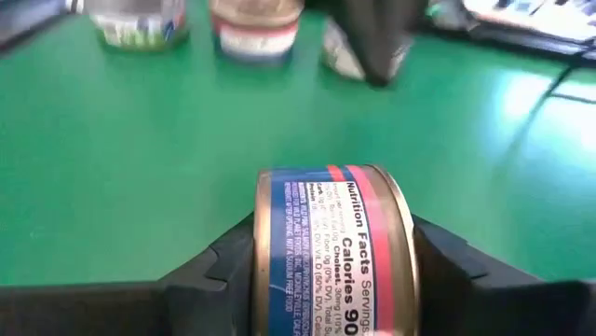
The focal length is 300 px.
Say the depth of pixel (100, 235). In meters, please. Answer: Approx. 0.155 meters
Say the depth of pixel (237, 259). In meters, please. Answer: Approx. 0.067 meters
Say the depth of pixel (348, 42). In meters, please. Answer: Approx. 0.133 meters
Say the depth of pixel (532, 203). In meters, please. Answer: Approx. 0.216 meters
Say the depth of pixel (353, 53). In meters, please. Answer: Approx. 0.130 meters
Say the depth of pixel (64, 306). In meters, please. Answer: Approx. 0.035 meters
